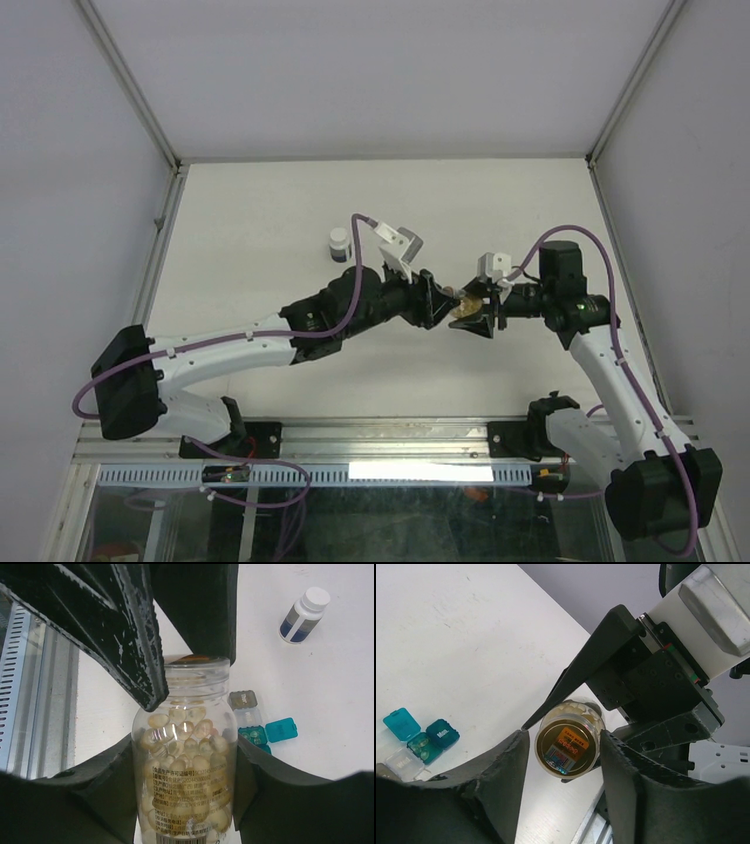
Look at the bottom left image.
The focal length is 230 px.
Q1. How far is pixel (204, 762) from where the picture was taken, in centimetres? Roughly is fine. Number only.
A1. 9

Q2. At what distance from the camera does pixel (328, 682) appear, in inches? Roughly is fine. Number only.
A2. 15

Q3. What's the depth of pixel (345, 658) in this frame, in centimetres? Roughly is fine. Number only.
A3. 41

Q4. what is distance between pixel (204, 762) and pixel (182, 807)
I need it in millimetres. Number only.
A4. 22

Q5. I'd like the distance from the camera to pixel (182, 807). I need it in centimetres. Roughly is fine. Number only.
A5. 10

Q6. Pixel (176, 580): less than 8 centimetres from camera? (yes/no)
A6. no

